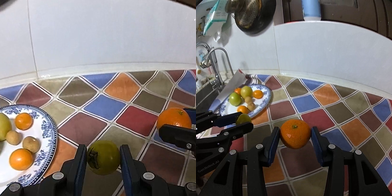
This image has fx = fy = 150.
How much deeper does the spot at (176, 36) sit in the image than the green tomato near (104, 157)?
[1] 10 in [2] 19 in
1
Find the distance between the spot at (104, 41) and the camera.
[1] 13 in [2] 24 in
1
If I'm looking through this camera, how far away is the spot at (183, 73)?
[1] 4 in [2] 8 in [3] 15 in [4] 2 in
3
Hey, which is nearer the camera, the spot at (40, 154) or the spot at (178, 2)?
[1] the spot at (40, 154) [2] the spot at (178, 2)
1
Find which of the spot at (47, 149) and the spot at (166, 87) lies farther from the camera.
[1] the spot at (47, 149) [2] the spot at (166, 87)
2
